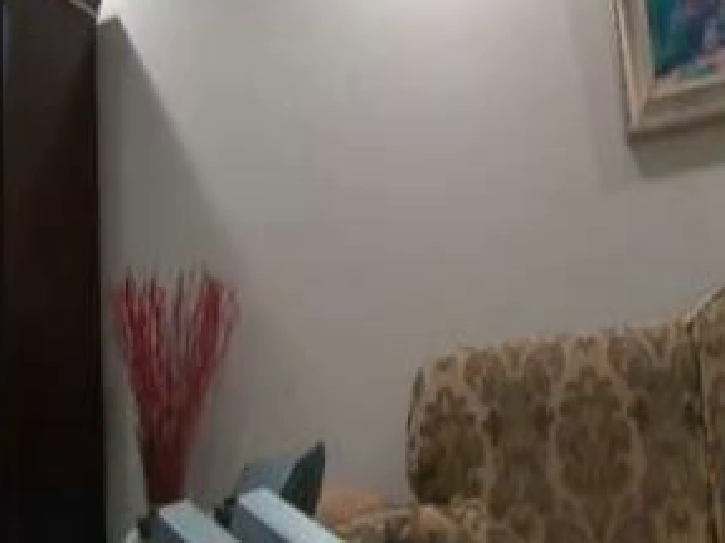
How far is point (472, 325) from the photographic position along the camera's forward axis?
2359 mm

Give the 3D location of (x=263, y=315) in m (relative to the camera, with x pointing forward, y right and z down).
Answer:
(2.640, -0.302, 0.099)

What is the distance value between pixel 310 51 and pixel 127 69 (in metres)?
0.708

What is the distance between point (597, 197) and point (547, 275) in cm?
22.0

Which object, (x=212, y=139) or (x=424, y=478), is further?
(x=212, y=139)

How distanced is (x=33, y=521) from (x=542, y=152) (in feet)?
5.466

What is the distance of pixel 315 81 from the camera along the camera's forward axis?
8.668 feet

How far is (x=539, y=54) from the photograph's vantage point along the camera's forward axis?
7.718ft

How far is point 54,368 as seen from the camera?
264.1 cm

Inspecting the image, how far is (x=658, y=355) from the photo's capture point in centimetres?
189.5

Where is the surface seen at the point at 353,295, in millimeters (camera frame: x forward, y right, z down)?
(2521, -19, 51)

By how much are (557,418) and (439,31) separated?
101.7 cm

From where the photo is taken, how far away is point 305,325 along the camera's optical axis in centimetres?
257.7

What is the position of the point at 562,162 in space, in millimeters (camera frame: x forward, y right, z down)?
(2301, 580, -238)

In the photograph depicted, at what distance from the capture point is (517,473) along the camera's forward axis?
193.9 centimetres

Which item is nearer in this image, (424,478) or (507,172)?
(424,478)

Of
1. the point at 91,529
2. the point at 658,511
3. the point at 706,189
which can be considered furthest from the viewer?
the point at 91,529

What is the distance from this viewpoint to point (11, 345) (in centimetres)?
250.0

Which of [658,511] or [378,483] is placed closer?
[658,511]

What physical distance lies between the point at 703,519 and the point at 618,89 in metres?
0.949

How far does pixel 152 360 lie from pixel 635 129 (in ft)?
4.880

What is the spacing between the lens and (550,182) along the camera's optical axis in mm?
2310

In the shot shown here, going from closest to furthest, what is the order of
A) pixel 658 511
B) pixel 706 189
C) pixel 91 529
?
pixel 658 511 < pixel 706 189 < pixel 91 529
